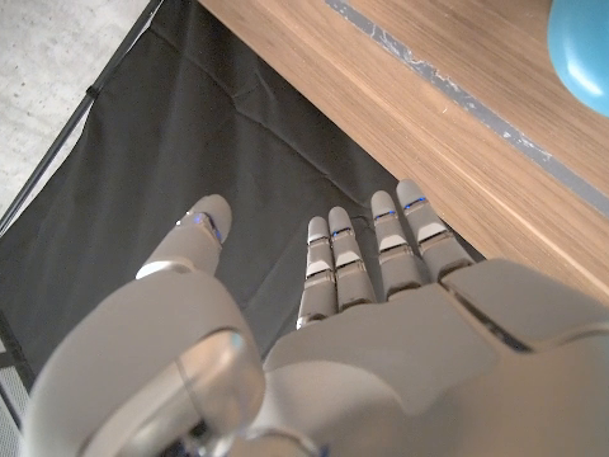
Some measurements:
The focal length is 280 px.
<question>distance camera point column 470, row 59
Roughly is fine. Don't use digits.</question>
<answer>Twenty-one centimetres</answer>
<question>If you measured straight from point column 0, row 208 to point column 353, row 160 with a ruler, what would you get? Roughly is fine. Don't use digits.</question>
<answer>One hundred seven centimetres</answer>
<question>Give me the depth of point column 155, row 98. Roughly is fine. Don't use digits.</question>
<answer>Seventy centimetres</answer>
<question>How much farther from the viewer is point column 353, row 160 than point column 439, row 93? Roughly is fine. Don't use digits.</question>
<answer>Twenty-eight centimetres</answer>
<question>Which sits further from the lens, point column 0, row 208 or point column 608, row 271?</question>
<answer>Point column 0, row 208</answer>
<question>If I'm looking through this camera, how far away is point column 552, row 245? Roughly is fine. Don't use digits.</question>
<answer>Twenty-nine centimetres</answer>
<question>How far apart are point column 439, row 93 and point column 155, row 98 in real space, point to point? Roughly is fine. Don't use digits.</question>
<answer>Sixty-eight centimetres</answer>
